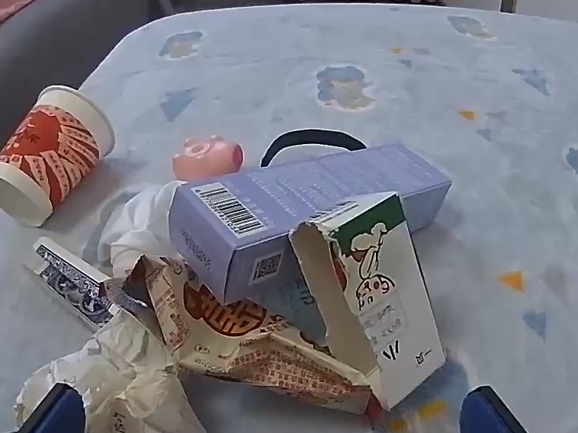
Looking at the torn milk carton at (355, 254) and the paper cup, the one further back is the paper cup.
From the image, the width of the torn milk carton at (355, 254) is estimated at four centimetres.
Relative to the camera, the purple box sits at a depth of seventeen centimetres.
